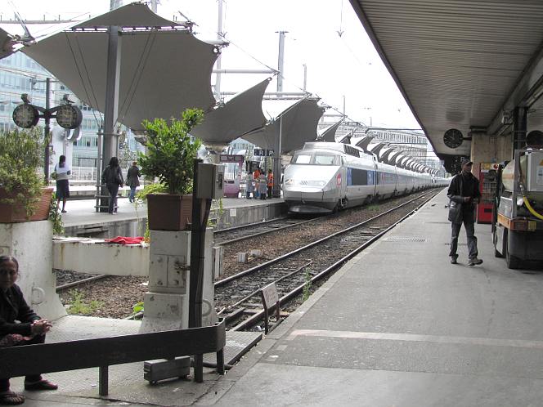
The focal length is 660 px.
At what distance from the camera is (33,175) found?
19.7 ft

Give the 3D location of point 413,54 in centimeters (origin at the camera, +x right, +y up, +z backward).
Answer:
(281, 296, -1296)

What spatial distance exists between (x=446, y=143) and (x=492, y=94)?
23.3 ft

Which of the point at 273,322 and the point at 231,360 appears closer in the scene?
the point at 231,360

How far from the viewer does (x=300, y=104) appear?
42.4 metres

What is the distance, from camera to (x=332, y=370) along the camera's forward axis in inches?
217

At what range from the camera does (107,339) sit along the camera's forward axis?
189 inches

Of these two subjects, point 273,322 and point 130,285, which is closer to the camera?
point 273,322

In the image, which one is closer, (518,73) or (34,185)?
(34,185)

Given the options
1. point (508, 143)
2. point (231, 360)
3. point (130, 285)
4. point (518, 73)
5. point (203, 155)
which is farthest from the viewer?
point (203, 155)

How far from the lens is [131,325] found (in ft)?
21.6

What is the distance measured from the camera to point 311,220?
26468 mm

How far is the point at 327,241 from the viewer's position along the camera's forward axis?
59.2 ft

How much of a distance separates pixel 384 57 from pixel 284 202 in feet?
57.3

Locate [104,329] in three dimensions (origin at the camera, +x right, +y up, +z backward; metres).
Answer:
(-1.61, -1.22, -6.39)

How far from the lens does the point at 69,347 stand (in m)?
4.70

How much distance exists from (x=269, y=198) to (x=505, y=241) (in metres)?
24.2

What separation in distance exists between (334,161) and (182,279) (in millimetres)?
21920

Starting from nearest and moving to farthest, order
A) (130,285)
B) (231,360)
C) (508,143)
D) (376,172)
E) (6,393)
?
(6,393)
(231,360)
(130,285)
(508,143)
(376,172)

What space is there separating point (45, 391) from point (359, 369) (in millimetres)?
2497

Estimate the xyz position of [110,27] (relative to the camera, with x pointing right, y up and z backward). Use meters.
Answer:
(-4.84, 5.31, -19.94)

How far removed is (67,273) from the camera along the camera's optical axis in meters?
11.8

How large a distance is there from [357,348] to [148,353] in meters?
2.13
